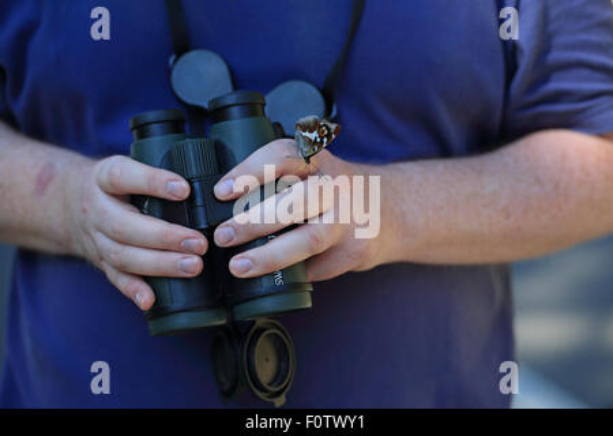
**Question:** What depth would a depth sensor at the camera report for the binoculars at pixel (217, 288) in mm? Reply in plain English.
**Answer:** Looks like 828 millimetres.

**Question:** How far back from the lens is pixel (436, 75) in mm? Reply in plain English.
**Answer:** I'd estimate 927 millimetres.

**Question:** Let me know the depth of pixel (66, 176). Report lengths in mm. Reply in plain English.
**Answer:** Estimated at 914 millimetres.

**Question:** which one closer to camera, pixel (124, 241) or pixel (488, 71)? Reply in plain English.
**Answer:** That would be pixel (124, 241).

